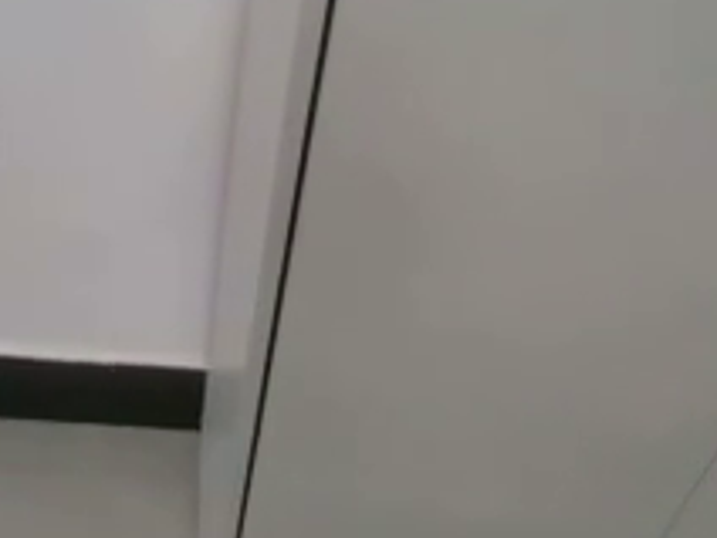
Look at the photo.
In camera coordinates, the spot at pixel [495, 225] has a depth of 39.4 centimeters.
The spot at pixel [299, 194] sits 37.5 centimeters from the camera.
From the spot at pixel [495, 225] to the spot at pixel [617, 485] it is 17.2 centimeters.
